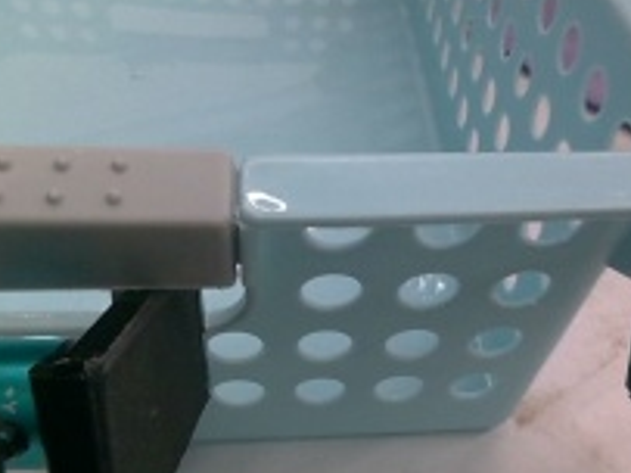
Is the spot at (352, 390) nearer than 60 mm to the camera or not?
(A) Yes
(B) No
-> B
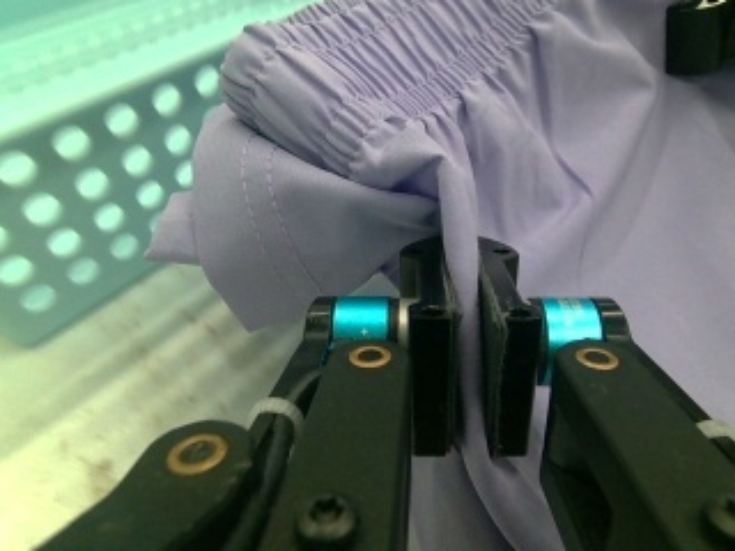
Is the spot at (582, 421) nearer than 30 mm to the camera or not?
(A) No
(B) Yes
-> A
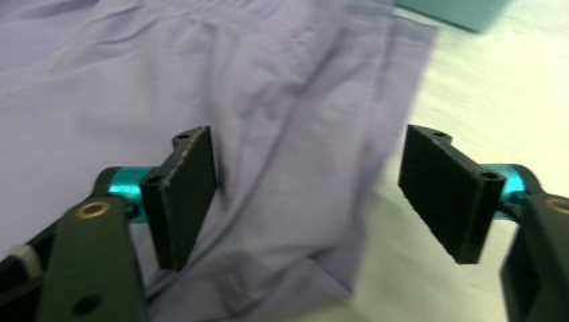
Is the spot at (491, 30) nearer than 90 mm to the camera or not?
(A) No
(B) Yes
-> A
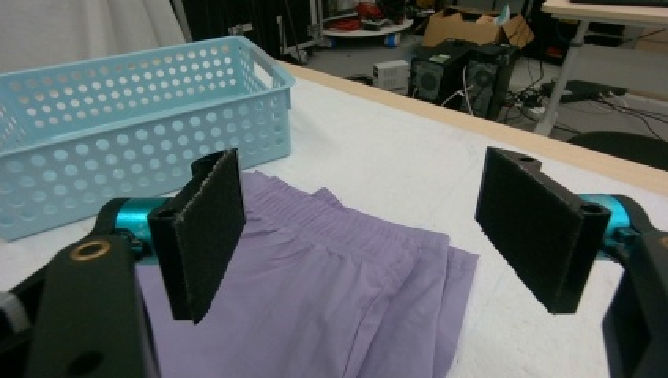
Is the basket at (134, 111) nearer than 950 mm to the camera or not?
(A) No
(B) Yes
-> B
